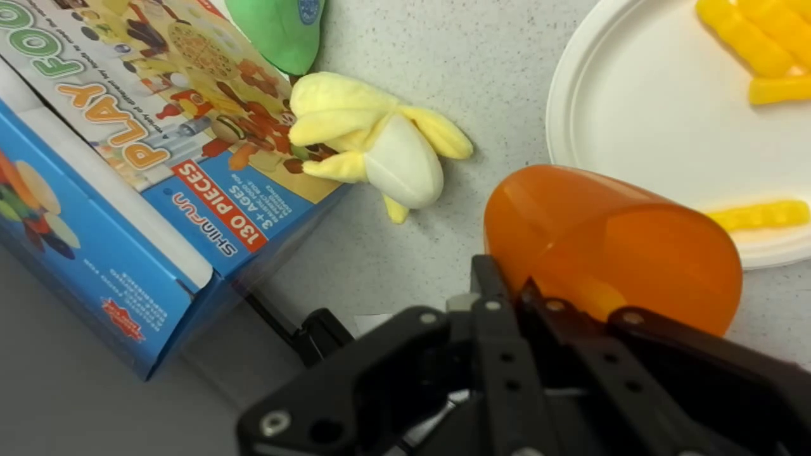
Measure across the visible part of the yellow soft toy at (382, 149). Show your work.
Real size: about 12.3 cm
Endpoints: (291, 99), (443, 182)
Apparent size = sqrt((443 - 291)^2 + (182 - 99)^2) = 173 px
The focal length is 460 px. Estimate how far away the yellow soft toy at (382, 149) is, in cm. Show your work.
Distance from the camera = focal length * real size / apparent size = 460 * 12.3 / 173 = 32.7 cm
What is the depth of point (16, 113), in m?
0.243
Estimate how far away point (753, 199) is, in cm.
26.1
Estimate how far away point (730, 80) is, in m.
0.240
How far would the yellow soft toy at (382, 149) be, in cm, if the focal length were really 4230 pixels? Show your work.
Distance from the camera = focal length * real size / apparent size = 4230 * 12.3 / 173 = 300.7 cm
